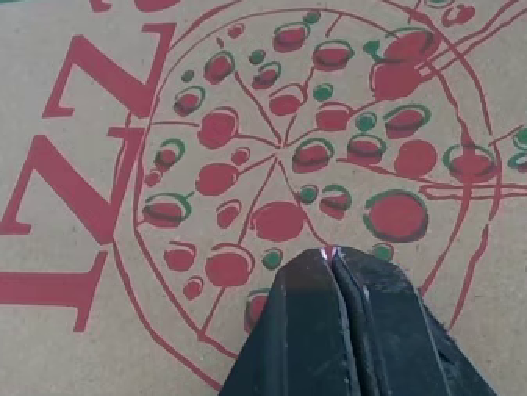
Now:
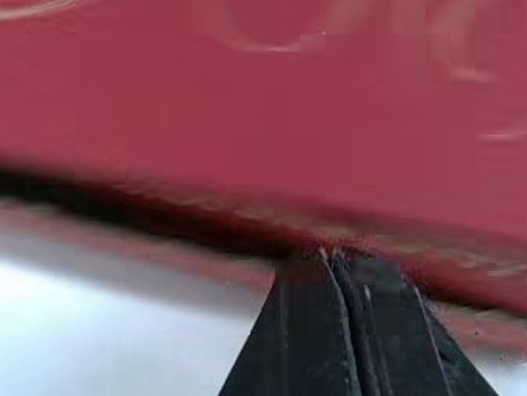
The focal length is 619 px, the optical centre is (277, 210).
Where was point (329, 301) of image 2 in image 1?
on the gripper
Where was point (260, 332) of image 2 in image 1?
on the gripper
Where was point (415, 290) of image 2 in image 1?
on the gripper
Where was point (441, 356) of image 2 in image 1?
on the gripper
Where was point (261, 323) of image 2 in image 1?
on the gripper
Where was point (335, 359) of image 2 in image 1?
on the gripper
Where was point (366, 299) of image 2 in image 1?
on the gripper
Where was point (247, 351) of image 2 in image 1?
on the gripper
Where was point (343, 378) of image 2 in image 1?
on the gripper
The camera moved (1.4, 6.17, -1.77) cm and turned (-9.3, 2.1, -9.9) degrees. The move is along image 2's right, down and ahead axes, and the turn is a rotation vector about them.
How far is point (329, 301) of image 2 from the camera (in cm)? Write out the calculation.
Match in image 1: it moves with the camera, so can't triangulate
Depth by eye ≈ 7.5 cm
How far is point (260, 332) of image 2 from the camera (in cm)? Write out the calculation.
Match in image 1: it moves with the camera, so can't triangulate
Depth by eye ≈ 7.4 cm
